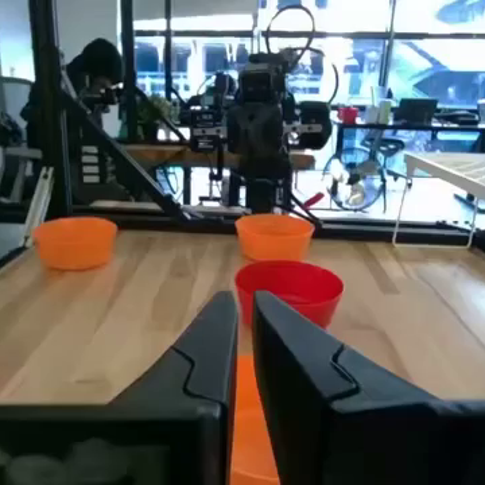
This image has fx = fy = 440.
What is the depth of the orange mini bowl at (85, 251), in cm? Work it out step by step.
Real span ≈ 10.6 cm
Edge pixels: (35, 243), (113, 243)
Span in the image = 113 − 35 = 78 px
Depth = focal length × real span ÷ span in the image = 440 × 10.6 ÷ 78 = 59.8 cm
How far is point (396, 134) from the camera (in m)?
3.54
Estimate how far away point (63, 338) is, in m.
0.45
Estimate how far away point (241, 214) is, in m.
0.81
